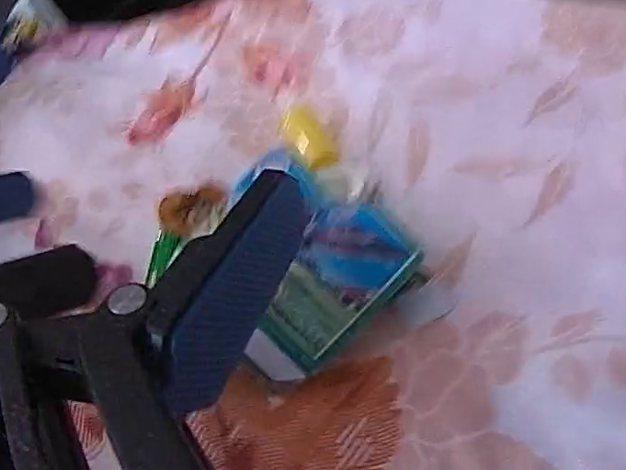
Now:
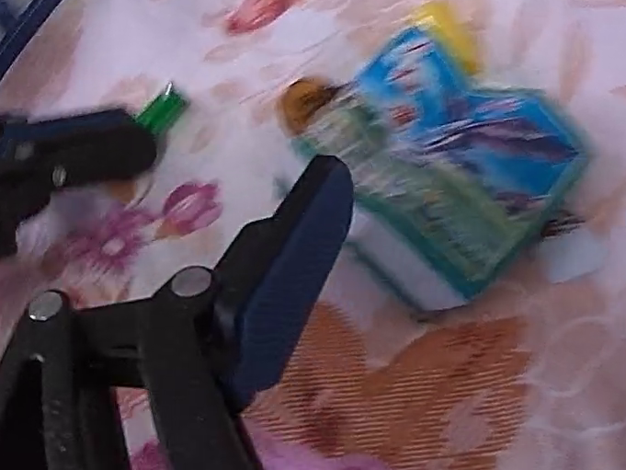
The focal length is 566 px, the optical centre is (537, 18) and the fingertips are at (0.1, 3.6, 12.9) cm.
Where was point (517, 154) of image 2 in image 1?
[349, 255]
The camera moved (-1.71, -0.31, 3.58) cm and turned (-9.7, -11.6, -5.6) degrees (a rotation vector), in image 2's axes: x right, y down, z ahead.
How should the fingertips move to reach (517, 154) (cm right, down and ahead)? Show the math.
Same point in image 1: (349, 255)
Lens distortion: too large to triangulate
Depth by eye ≈ 13.9 cm
Right of the camera = (x - centre x) * depth / focal length = (517 - 537) * 13.9 / 566 = -0.5 cm
Down from the camera = (y - centre y) * depth / focal length = (154 - 18) * 13.9 / 566 = 3.3 cm
Offset = (right, down, depth) - fingertips = (-0.5, 3.3, 13.9) - (0.1, 3.6, 12.9) = (-0.6, -0.3, 1.0) cm
Between the fingers? maybe
